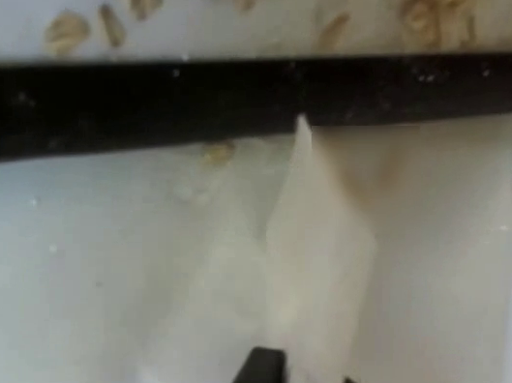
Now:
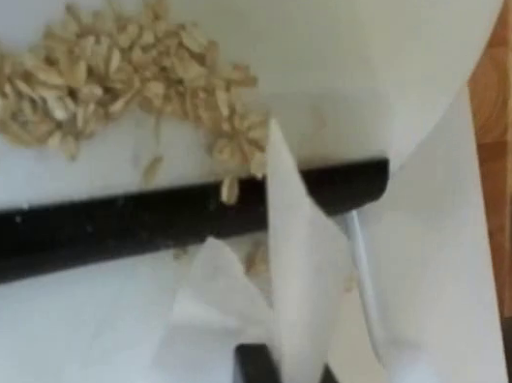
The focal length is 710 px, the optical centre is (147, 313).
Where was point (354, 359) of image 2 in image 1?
[489, 162]
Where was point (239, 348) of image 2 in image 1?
moved
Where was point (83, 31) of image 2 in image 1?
out of view
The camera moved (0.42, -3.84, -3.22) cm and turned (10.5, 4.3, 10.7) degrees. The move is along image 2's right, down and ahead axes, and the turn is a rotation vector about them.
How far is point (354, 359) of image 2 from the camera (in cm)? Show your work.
Match in image 1: (489, 162)
Lens distortion: small
Corrected for the turn = (489, 162) rotated by (-10.5, -4.3, -10.7) degrees = (397, 244)
Disparity in y = 244 - 359 = -115 px
Pixels from centre = 244 - 313 = -69 px
Depth = (focal length × move down - pixels from centre × move ahead) / disparity = (710 × (-3.84) - (-69) × (-3.22)) / (-115) = (-2726.4 - 222.18) / (-115) = -2948.58 / (-115) = 25.6 cm
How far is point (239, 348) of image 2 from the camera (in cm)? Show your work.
Match in image 1: it moved, so can't triangulate
Depth by eye ≈ 16.3 cm
